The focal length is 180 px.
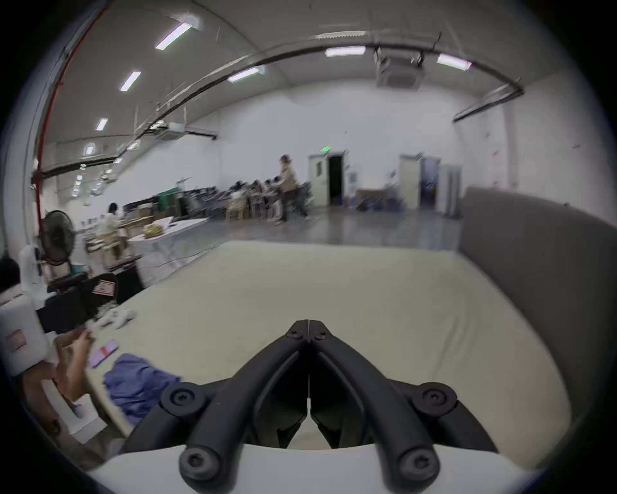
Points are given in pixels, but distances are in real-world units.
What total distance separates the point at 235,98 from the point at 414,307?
9474 millimetres

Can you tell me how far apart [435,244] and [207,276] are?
3486mm

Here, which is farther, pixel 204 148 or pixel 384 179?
pixel 204 148

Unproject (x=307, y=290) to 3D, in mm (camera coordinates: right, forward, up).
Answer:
(-5, 821, -196)

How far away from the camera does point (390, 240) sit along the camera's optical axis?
3.121 m

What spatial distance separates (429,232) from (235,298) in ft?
14.295

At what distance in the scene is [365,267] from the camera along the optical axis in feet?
3.299

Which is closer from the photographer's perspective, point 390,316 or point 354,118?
point 390,316

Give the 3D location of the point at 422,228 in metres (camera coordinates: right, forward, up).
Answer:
(2.839, 3.967, 0.462)

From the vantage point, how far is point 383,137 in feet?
18.994

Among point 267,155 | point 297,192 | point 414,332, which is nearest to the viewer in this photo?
point 414,332

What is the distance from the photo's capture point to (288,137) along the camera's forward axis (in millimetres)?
6614

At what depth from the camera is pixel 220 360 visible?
444 mm

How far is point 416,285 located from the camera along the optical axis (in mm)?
776

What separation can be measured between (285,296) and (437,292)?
0.705 metres

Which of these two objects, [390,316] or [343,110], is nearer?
[390,316]

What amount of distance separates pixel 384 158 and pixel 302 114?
3702 mm

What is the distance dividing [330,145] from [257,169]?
3273mm

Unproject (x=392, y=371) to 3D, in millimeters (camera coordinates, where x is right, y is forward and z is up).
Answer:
(231, 393, -341)

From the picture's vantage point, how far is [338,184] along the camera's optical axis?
7.174m

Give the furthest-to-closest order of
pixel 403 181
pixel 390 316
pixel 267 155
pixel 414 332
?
pixel 267 155
pixel 403 181
pixel 390 316
pixel 414 332

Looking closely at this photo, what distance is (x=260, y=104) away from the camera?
20.524 feet

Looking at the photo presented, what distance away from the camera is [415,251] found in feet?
3.840
